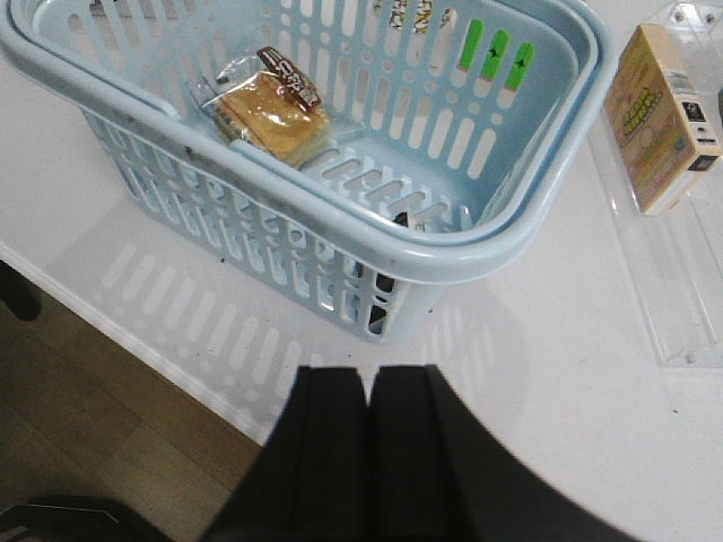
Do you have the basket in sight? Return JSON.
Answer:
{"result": true}
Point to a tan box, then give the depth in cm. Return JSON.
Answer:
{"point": [661, 120], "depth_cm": 47.0}
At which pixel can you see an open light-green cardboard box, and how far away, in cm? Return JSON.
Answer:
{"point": null, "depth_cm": null}
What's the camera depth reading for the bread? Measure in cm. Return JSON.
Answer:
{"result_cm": 44.5}
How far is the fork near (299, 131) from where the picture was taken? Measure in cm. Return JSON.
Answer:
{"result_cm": null}
